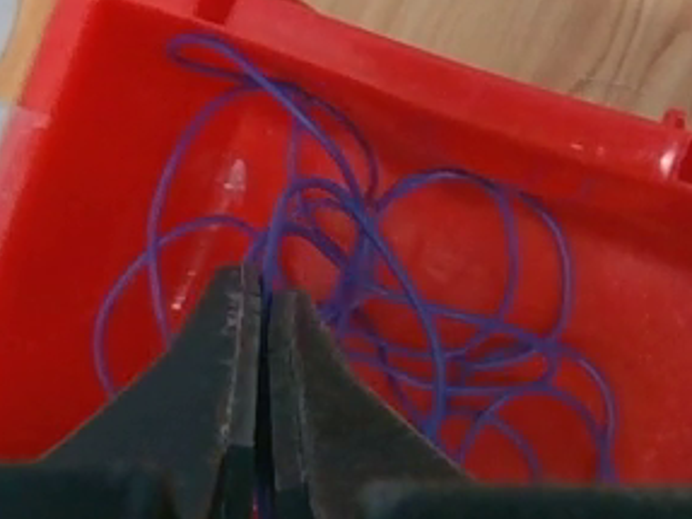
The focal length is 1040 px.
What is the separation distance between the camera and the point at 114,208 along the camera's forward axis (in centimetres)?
22.9

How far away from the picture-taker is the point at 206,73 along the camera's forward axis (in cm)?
23.5

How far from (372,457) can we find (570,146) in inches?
3.61

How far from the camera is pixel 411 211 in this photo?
0.250 metres

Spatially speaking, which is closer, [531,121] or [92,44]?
[531,121]

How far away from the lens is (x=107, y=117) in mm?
212

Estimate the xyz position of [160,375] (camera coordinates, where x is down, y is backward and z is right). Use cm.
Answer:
(1.1, -10.4, -1.9)

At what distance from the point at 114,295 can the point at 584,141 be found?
0.399ft

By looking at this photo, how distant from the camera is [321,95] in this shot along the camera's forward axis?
233 mm

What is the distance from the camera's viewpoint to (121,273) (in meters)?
0.242

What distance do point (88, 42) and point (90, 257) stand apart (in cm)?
5.2

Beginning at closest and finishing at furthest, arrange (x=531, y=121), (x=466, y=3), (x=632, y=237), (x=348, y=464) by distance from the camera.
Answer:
(x=348, y=464) → (x=531, y=121) → (x=632, y=237) → (x=466, y=3)

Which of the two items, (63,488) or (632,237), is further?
(632,237)

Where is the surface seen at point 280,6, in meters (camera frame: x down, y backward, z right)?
(-0.045, -0.182, -0.012)

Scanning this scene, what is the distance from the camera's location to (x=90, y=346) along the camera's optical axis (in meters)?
0.241

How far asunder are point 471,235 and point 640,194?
7.1 cm

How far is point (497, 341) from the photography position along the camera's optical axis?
0.799 ft

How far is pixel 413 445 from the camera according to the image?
0.089 metres

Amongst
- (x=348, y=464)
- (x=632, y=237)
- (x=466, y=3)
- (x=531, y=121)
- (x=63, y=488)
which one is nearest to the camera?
(x=63, y=488)

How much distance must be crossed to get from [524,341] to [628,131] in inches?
3.45

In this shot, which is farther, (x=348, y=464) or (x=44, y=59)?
(x=44, y=59)

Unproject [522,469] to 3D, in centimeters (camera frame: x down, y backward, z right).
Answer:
(4.7, -24.2, 3.9)

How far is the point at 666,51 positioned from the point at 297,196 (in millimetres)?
93
